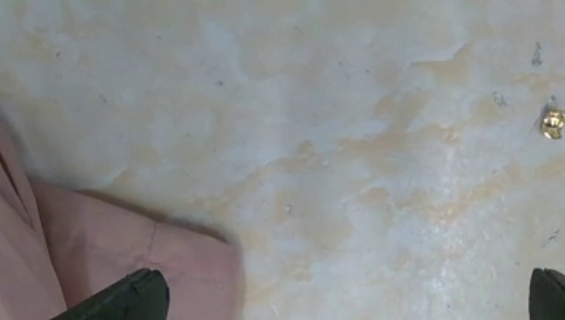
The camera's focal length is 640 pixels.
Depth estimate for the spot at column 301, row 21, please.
The spot at column 301, row 21 sits about 10 inches away.

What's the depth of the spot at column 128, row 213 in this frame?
Maybe 10 inches.

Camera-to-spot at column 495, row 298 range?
11 inches from the camera.

